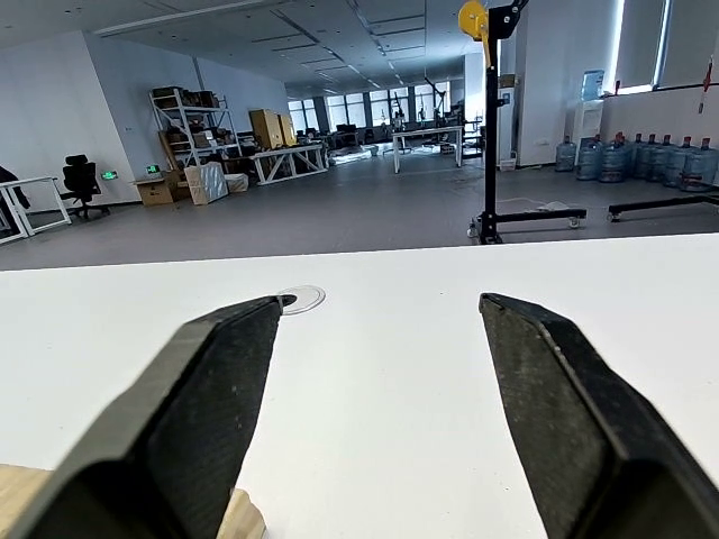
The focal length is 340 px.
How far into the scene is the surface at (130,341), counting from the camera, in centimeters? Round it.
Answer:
~30 cm
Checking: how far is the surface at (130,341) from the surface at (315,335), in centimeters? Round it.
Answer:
~17 cm
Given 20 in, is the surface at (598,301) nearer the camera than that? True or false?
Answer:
true
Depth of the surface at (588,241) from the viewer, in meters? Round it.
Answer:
~0.38 m
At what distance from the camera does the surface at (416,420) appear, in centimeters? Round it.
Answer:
~19 cm
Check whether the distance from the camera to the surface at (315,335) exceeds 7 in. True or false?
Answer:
true
